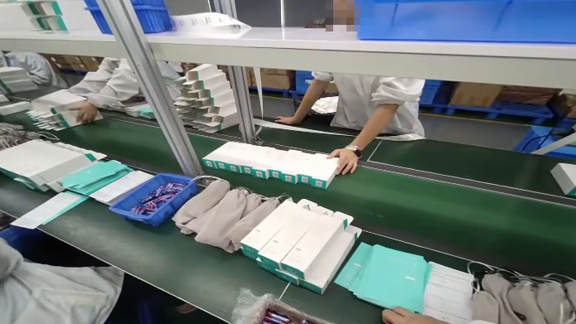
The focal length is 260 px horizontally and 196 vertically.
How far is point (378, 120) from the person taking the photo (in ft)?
2.99

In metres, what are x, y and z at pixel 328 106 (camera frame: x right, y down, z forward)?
(0.255, -0.449, 1.684)

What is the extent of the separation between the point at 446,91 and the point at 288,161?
10.596ft

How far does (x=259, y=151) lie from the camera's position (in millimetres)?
935

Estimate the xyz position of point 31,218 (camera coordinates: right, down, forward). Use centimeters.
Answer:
(-71.3, 20.7, 70.4)

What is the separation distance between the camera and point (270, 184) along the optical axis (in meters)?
0.84

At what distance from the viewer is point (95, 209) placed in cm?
74.9

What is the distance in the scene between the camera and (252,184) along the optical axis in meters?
0.87

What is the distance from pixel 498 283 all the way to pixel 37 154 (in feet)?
4.43

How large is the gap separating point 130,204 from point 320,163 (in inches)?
22.76

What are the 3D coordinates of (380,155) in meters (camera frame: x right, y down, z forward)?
(0.374, -0.032, 1.043)

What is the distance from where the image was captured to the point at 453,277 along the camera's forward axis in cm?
47.6

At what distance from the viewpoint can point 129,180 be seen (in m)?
0.80

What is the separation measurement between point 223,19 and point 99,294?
3.251ft

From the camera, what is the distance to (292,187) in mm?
820

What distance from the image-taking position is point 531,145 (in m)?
1.56

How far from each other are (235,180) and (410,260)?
62.0cm
